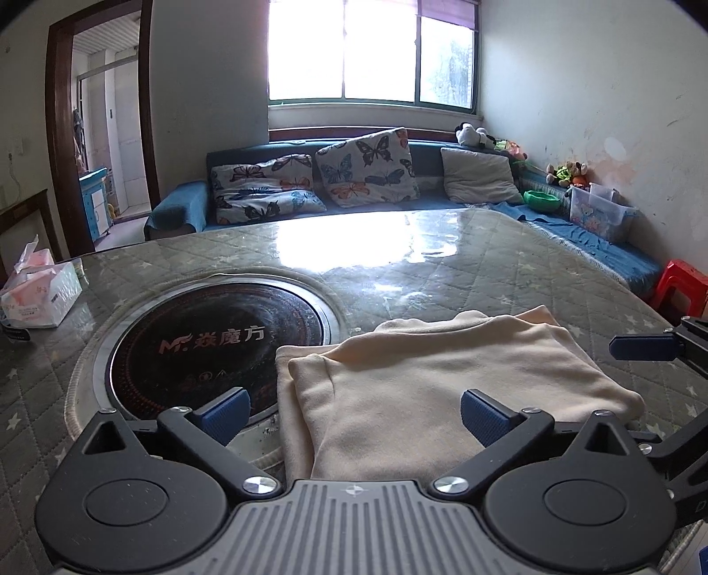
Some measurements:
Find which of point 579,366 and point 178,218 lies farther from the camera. Point 178,218
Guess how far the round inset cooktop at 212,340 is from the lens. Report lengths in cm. Around 30.4 centimetres
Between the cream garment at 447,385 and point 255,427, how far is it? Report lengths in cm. Around 14.3 centimetres
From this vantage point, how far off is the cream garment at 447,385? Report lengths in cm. Around 22.5 centimetres
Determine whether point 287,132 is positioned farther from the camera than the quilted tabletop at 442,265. Yes
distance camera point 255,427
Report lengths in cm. Around 22.1 centimetres
